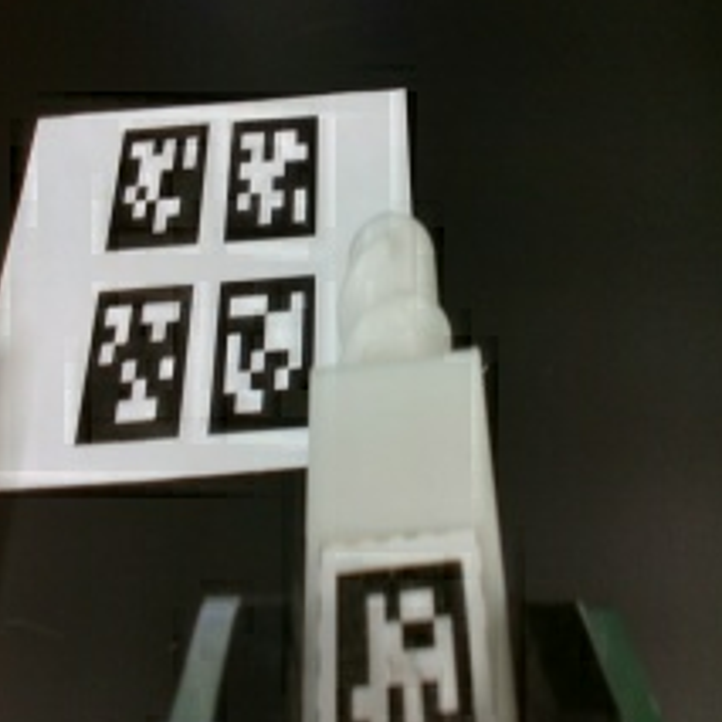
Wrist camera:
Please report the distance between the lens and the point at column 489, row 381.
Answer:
24.7 cm.
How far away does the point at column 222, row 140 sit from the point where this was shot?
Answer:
29.9 cm.
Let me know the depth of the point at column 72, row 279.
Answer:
27.6 cm.
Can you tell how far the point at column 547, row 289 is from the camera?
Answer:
26.1 cm.
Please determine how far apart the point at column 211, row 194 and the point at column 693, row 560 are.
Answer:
24.7 cm.
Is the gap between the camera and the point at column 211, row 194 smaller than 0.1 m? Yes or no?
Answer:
No.
